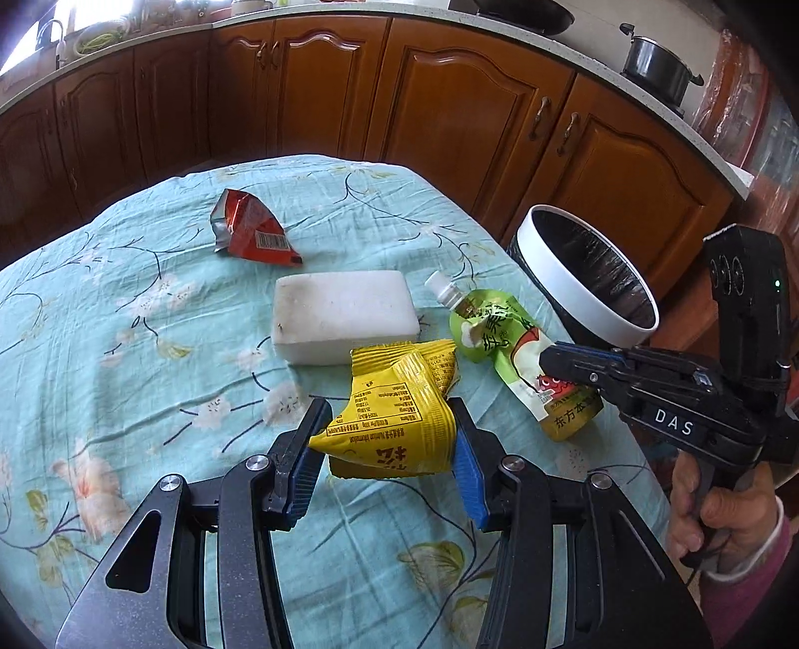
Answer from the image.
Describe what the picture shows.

A gripper holds a crumpled yellow wrapper above a table with a light blue floral cloth, where a red wrapper, a white block and a green pouch lie, while a hand holds another black gripper marked DAS at the right, near a bin and wooden cabinets.

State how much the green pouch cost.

I can't tell the price of the green pouch from the photo.

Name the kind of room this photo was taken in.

A kitchen

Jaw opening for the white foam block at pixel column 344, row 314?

0.055 m

